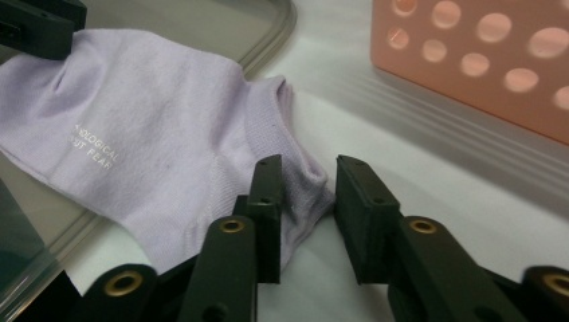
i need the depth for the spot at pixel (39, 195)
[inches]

around 5.3 inches

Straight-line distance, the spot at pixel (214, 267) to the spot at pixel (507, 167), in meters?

around 0.113 meters

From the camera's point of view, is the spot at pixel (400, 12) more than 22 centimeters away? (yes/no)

no

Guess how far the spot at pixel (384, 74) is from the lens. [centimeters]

around 13.9 centimeters

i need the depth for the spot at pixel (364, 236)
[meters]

around 0.073 meters

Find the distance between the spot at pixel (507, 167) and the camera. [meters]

around 0.109 meters

